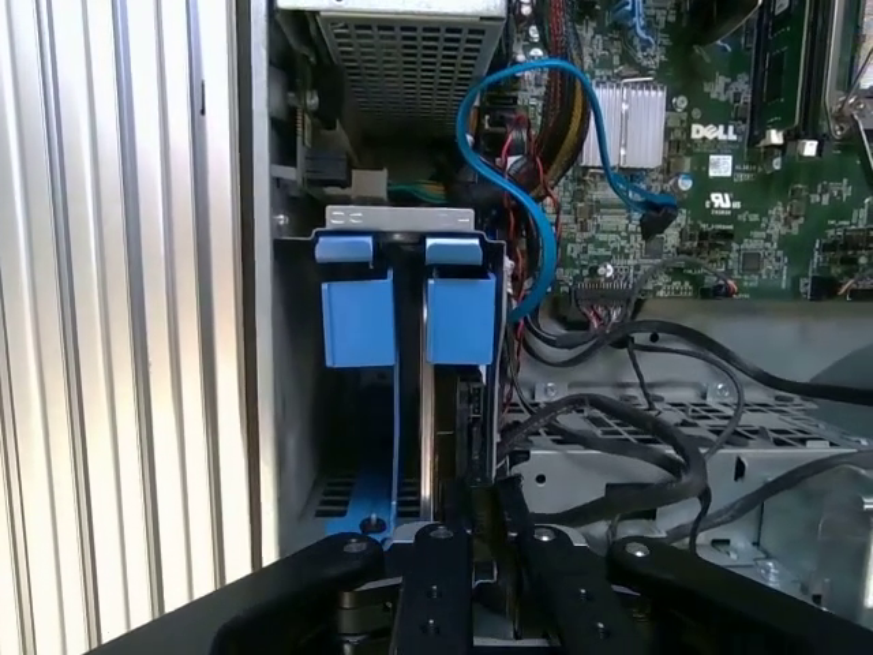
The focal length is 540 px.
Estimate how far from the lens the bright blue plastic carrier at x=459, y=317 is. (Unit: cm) Around 16.6cm.
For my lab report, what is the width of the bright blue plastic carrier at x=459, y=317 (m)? Around 0.021m.
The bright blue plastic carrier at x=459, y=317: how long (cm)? Around 3.9cm.
